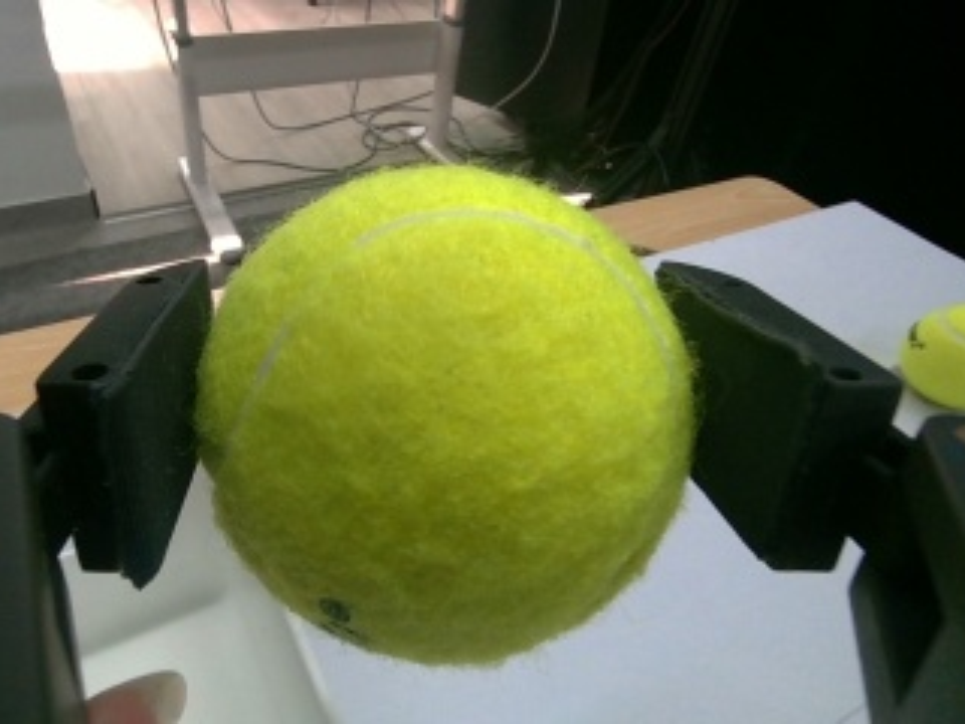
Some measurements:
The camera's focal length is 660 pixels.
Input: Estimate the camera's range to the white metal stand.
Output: 167cm.
